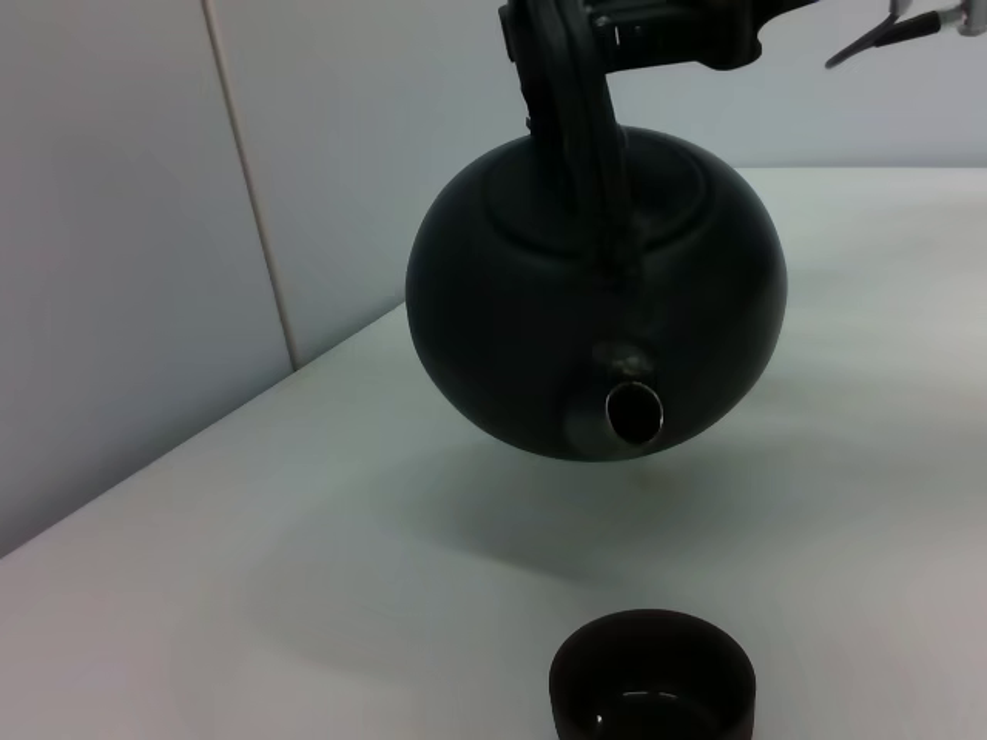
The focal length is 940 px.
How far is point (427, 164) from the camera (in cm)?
59.8
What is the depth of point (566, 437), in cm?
26.5
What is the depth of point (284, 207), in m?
0.50
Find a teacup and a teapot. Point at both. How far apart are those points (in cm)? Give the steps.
Teacup: at (656, 679), depth ≈ 25.9 cm
Teapot: at (602, 295), depth ≈ 25.5 cm
Offset in the image plane ≈ 10.6 cm
Depth offset = 25.9 - 25.5 = 0.4 cm
Distance = sqrt(offset in the image plane^2 + depth offset^2) = sqrt(10.6^2 + 0.4^2) = 10.6 cm
